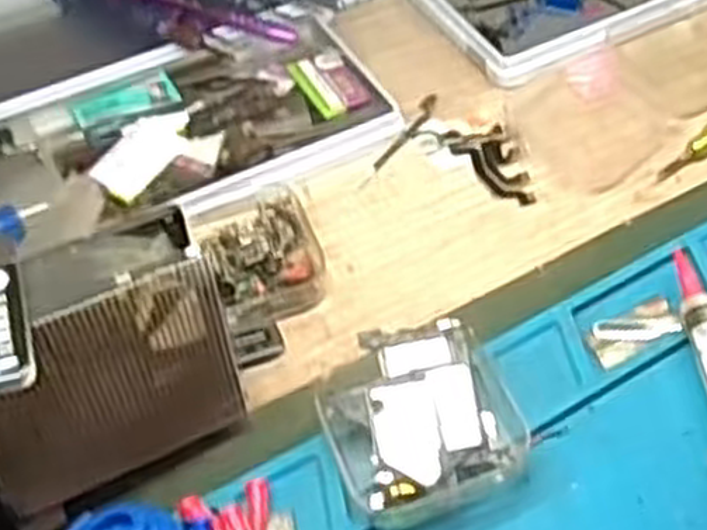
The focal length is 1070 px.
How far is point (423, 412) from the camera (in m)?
0.356
